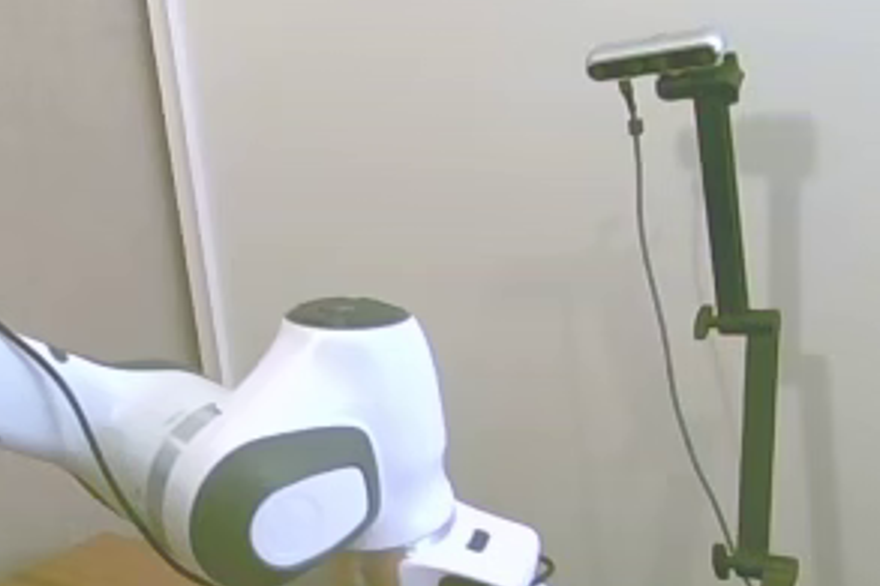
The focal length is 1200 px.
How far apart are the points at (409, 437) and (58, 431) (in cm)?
19.3
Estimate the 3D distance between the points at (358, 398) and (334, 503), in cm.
5.8
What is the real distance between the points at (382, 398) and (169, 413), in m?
0.12
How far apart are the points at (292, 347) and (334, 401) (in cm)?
3.8
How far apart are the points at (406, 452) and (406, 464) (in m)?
0.007
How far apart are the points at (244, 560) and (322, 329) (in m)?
0.13
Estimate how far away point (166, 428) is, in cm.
64.9
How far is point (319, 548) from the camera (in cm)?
62.0
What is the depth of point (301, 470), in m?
0.60
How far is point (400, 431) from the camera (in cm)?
64.6
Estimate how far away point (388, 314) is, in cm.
64.8
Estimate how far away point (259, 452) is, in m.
0.60
